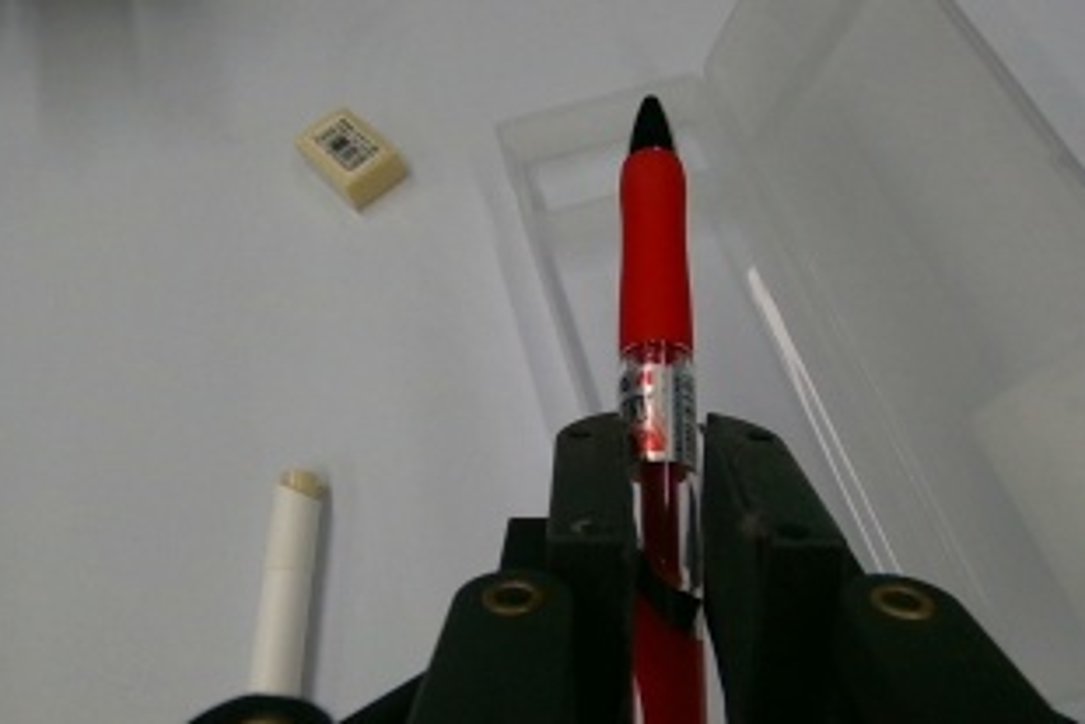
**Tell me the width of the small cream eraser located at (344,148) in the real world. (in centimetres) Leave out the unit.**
3.4

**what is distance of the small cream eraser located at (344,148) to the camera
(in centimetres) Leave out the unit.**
25.6

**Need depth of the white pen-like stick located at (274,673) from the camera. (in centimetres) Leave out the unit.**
19.2

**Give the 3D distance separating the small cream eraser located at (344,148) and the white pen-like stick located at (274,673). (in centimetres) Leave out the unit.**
16.8

